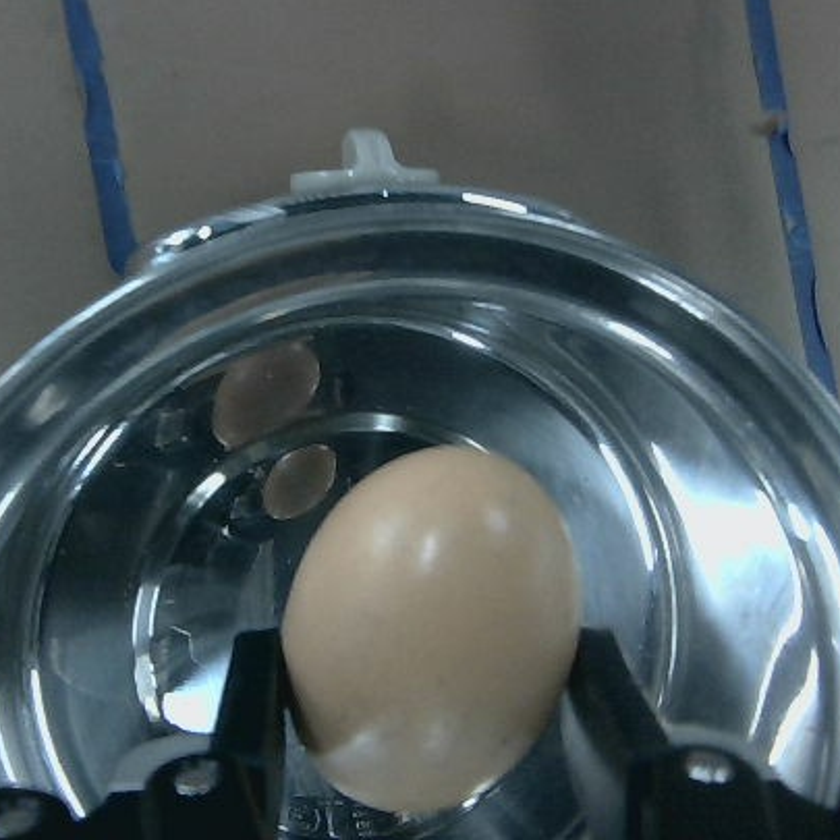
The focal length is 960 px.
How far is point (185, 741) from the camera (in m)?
0.12
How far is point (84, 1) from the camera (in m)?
0.29
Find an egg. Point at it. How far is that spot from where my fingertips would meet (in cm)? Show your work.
Where the fingertips would meet: pixel (419, 690), depth ≈ 16.0 cm
Egg: pixel (430, 627), depth ≈ 13.7 cm
Forward = object depth − fingertip depth = 13.7 − 16.0 = -2.3 cm
Right of the fingertips ≈ 0.0 cm
Down from the fingertips ≈ -1.8 cm
Straight-line distance = √(forward² + right² + down²) = √((-2.3)² + 0.0² + (-1.8)²) = 2.9 cm
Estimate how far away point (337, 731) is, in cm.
14.1
